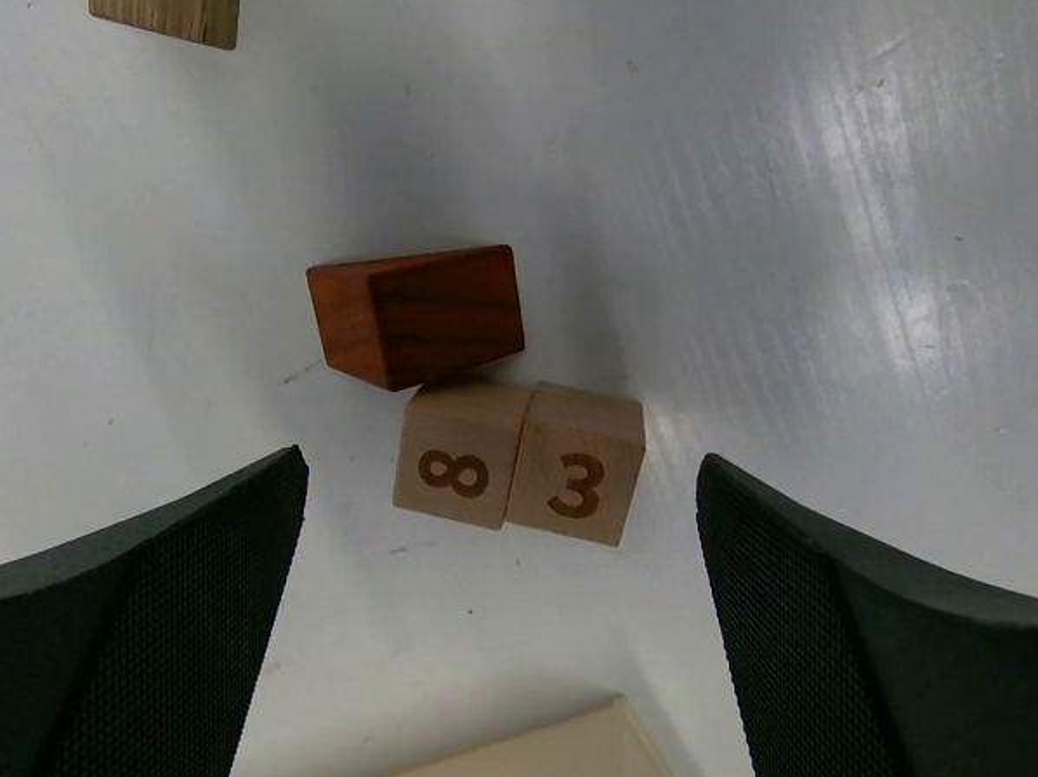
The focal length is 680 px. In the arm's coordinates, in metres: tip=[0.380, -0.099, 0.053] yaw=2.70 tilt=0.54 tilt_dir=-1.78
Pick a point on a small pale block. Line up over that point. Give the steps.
Small pale block: pixel (580, 462)
Spot straight below the gripper: (512, 434)
Gap right in the image: about 0.017 m
Gap up in the image: about -0.006 m
Image right, in the arm's axes = (cos(yaw), sin(yaw)) = (cos(2.70), sin(2.70)) = (-0.904, 0.427)
Image up, in the arm's axes = (-sin(yaw), cos(yaw)) = (-0.427, -0.904)
Move = gap right * image right + gap up * image up = 0.017 * (-0.904, 0.427) + (-0.006) * (-0.427, -0.904) = (-0.013, 0.013) m
Goal = tip + move = (0.380, -0.099) + (-0.013, 0.013) = (0.367, -0.086) m
Length of the move = sqrt((-0.013)^2 + 0.013^2) = 0.018 m
Lined up to begin with (within 0.02 m)? 0.018 < 0.02, so yes
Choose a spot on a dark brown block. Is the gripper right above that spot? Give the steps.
Dark brown block: pixel (410, 321)
Spot straight below the gripper: (512, 434)
Gap right in the image: about -0.026 m
Gap up in the image: about 0.027 m
Image right, in the arm's axes = (cos(yaw), sin(yaw)) = (cos(2.70), sin(2.70)) = (-0.904, 0.427)
Image up, in the arm's axes = (-sin(yaw), cos(yaw)) = (-0.427, -0.904)
Move = gap right * image right + gap up * image up = -0.026 * (-0.904, 0.427) + 0.027 * (-0.427, -0.904) = (0.012, -0.036) m
Goal = tip + move = (0.380, -0.099) + (0.012, -0.036) = (0.392, -0.135) m
Length of the move = sqrt(0.012^2 + (-0.036)^2) = 0.038 m
Lined up (within 0.02 m)? 0.038 >= 0.02, so no
